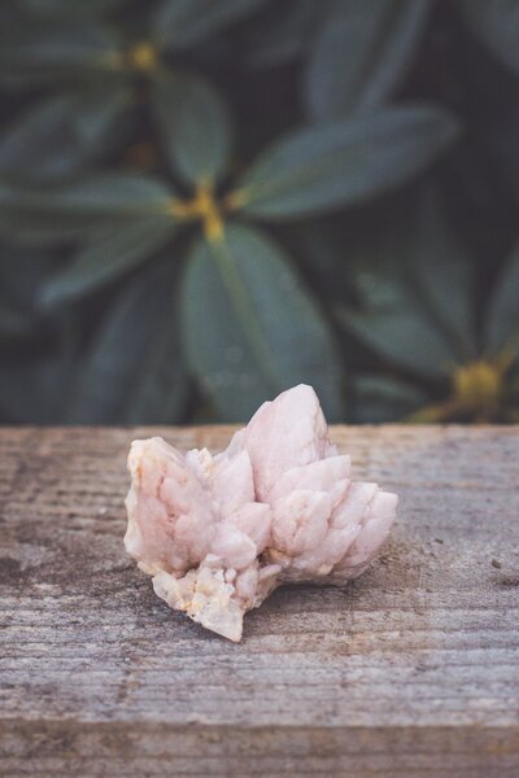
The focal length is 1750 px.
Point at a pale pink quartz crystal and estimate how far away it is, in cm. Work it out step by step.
Location: (252, 515)
Edges: (127, 549), (395, 494)
Apparent span = √((395 − 127)² + (549 − 494)²) = 274 px
Real span ≈ 7.2 cm
Distance from the camera = focal length × real span ÷ apparent span = 1750 × 7.2 ÷ 274 = 46.0 cm
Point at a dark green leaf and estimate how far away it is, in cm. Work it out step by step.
Location: (345, 162)
Edges: (236, 199), (454, 123)
Apparent span = √((454 − 236)² + (199 − 123)²) = 231 px
Real span ≈ 9.2 cm
Distance from the camera = focal length × real span ÷ apparent span = 1750 × 9.2 ÷ 231 = 69.7 cm
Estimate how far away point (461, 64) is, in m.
0.77
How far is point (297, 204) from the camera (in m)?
0.69
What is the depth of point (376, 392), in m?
0.69
